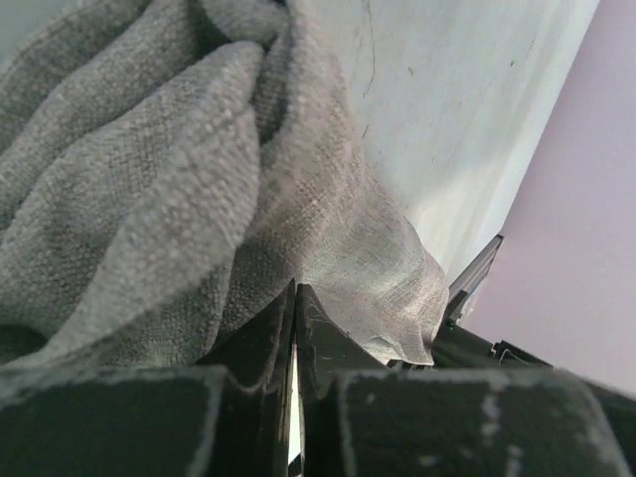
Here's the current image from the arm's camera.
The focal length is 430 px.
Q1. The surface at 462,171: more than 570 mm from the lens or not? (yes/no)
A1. No

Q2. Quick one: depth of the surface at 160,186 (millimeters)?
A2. 76 mm

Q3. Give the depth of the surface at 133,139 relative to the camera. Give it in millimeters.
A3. 79 mm

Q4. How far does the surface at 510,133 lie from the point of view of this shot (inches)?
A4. 17.3 in

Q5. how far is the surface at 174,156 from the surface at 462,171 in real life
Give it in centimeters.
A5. 29.5 cm

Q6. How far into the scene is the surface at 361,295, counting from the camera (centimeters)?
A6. 19.1 cm

